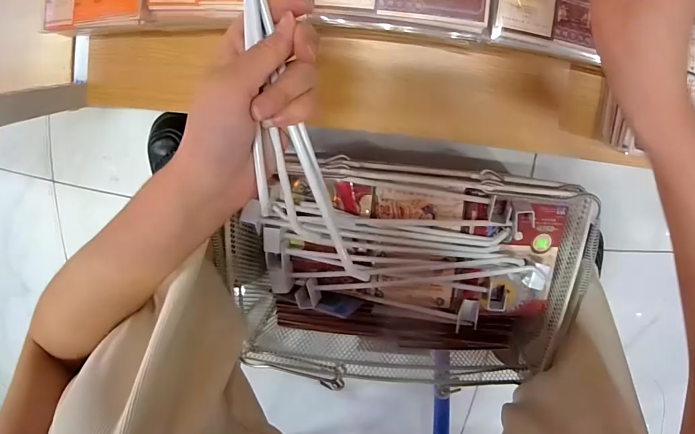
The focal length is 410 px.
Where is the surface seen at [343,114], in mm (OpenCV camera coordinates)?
(-5, -105, 419)

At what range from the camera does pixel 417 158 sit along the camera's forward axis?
1.718 feet

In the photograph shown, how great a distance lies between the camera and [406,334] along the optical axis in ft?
1.568

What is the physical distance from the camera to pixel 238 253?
0.427m

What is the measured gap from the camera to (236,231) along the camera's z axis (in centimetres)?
41.7

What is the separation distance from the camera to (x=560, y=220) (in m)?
0.387

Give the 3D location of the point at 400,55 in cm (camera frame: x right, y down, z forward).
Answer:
(5.1, -16.0, 38.6)

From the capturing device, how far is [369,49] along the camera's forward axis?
1.285ft

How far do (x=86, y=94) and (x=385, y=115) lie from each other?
376mm

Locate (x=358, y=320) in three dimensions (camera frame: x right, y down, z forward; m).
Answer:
(0.010, 0.120, 0.471)

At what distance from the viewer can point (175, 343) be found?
21.8 centimetres

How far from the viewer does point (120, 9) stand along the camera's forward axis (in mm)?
301

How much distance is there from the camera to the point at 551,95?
36.1cm
